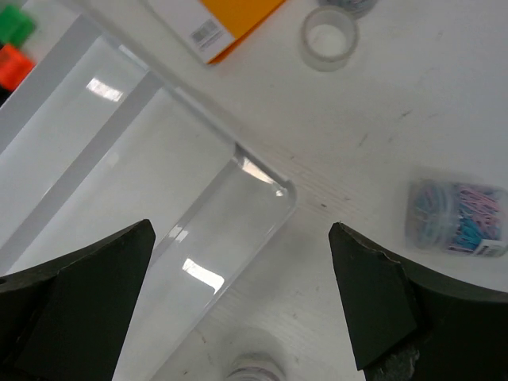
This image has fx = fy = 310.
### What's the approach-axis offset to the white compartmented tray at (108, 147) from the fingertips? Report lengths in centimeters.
Approx. 13.1 cm.

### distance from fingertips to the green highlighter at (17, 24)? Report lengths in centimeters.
30.3 cm from the fingertips.

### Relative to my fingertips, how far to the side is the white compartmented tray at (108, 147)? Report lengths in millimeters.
Best guess: 129 mm left.

